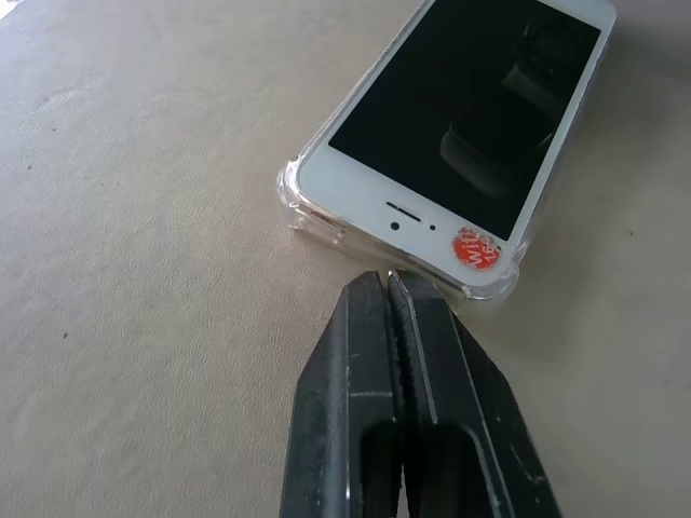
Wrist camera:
When you look at this picture and think about how far things are from the camera, which would you say is nearer, the spot at (610, 236) or the spot at (456, 324)? Reply in plain English.
Closer: the spot at (456, 324)

camera to the spot at (599, 216) distance pls
Reply in plain English.
It's about 126 millimetres away.

Estimate how far from the lens the spot at (218, 325) is. Reply in plain English.
Estimated at 98 millimetres.

what is distance between the spot at (599, 216) and the spot at (218, 325)
Reply in plain English.
approx 112 millimetres

